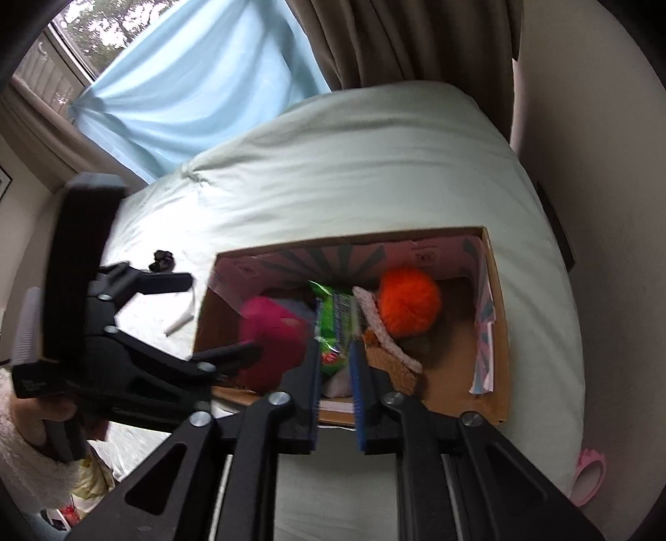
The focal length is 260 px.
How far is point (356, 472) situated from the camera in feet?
0.72

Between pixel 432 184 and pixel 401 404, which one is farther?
pixel 432 184

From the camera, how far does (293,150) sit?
0.49 meters

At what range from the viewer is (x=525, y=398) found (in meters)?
0.19

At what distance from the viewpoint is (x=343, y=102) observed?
0.46m

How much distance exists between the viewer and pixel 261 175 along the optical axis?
494 millimetres

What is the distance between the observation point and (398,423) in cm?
6.8

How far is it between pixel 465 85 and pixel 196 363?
0.80m

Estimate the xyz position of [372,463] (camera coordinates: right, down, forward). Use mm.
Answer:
(41, 186, 218)

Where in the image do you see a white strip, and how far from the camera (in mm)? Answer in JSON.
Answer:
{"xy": [179, 325], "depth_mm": 406}

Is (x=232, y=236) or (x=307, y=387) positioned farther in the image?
(x=232, y=236)

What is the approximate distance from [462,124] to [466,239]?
330 mm

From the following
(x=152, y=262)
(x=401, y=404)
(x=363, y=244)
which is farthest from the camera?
(x=152, y=262)

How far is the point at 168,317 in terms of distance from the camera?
425 millimetres

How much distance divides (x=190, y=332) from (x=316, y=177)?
35.1 centimetres

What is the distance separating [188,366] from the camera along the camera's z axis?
0.348ft

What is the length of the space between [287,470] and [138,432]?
35.9 centimetres

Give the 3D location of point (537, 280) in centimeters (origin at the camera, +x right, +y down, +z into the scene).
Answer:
(23.8, -0.5, 23.0)
